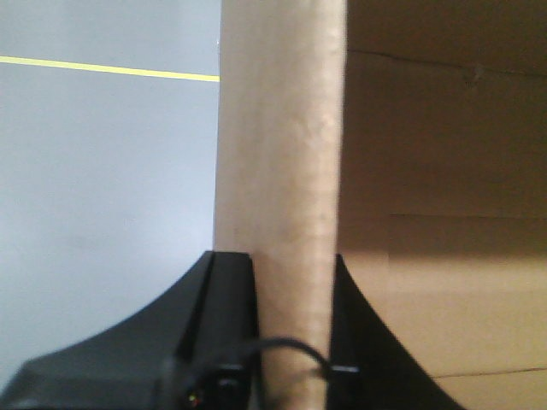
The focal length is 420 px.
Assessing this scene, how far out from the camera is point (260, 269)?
9.9 cm

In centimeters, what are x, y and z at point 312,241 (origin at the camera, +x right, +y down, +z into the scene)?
(0.9, 1.0, 7.9)

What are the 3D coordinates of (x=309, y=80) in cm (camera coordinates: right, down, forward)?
(0.9, -2.1, 8.3)

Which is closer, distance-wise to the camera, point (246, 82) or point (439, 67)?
point (246, 82)

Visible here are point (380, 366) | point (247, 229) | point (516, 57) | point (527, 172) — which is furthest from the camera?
point (527, 172)

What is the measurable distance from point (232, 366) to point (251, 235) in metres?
0.047

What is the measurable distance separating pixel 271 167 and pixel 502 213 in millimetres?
560

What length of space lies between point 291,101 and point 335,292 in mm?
42

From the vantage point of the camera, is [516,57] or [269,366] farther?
[516,57]

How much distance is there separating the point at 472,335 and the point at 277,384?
0.457 metres

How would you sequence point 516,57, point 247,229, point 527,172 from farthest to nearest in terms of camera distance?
point 527,172, point 516,57, point 247,229

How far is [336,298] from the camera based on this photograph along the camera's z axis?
3.53 inches

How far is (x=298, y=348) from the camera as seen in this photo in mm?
75

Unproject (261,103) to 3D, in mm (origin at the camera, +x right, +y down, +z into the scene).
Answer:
(-1, -22, 114)

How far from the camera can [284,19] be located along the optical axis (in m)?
0.095

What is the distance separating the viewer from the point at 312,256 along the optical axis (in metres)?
0.078

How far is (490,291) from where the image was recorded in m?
0.495

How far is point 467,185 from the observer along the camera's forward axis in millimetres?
532

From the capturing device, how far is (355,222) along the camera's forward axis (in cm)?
46.6

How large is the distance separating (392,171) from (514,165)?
211mm

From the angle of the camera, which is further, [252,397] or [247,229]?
[247,229]

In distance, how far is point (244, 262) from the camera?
0.107 meters
